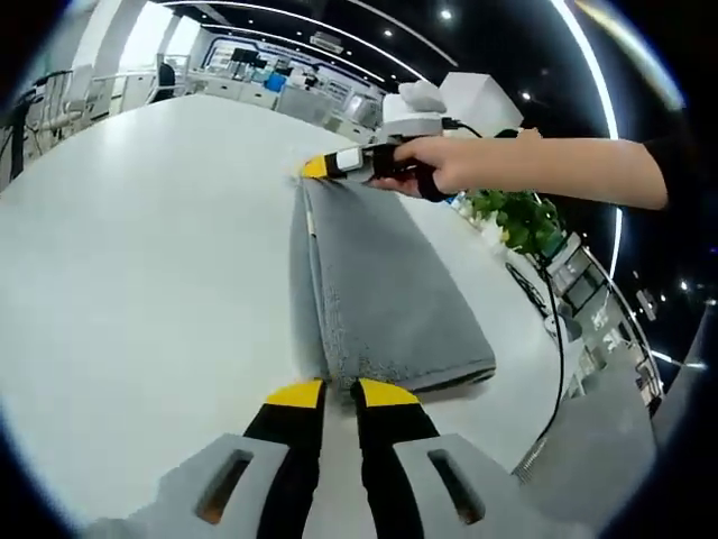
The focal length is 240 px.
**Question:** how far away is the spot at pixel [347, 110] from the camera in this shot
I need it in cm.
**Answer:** 319 cm

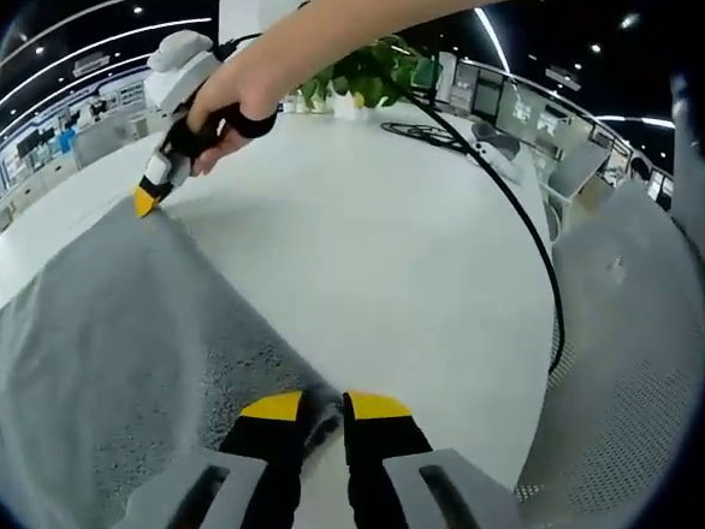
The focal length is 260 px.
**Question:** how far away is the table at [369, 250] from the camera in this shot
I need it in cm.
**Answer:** 21 cm

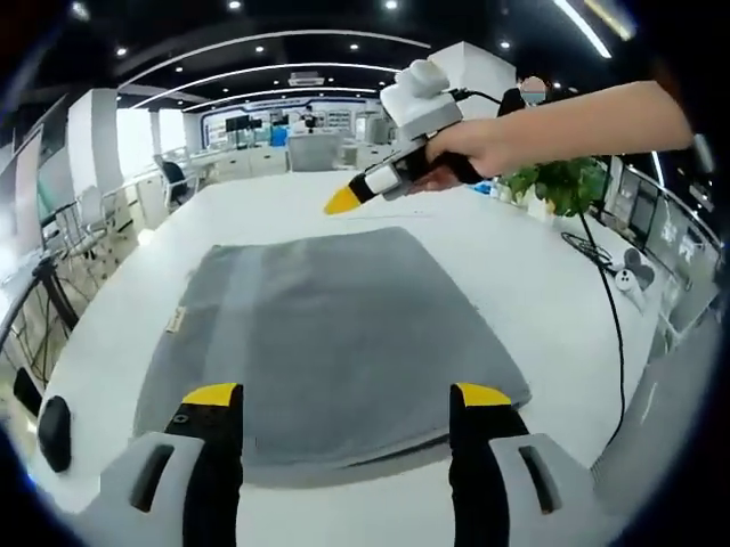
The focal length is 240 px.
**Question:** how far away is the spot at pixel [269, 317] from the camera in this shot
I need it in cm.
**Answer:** 25 cm

